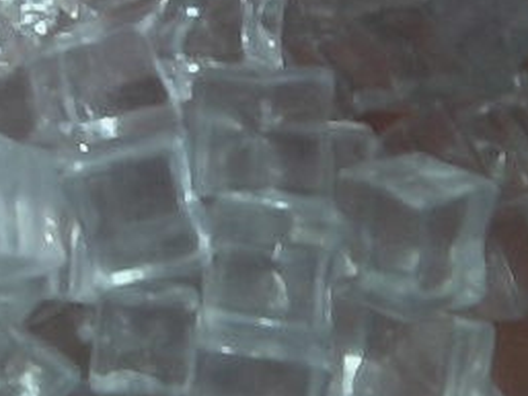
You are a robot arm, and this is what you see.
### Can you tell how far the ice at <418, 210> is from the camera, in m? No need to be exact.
About 0.17 m

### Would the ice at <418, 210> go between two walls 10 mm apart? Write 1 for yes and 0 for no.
0

